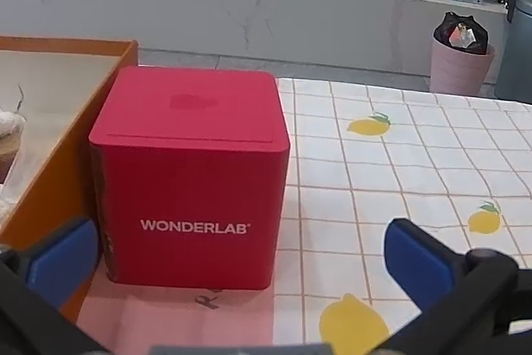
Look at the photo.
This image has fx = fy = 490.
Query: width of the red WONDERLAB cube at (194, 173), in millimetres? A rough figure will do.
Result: 112 millimeters
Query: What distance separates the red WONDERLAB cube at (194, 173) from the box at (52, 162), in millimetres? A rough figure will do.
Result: 79 millimeters
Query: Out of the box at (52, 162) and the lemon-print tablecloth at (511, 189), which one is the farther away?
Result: The lemon-print tablecloth
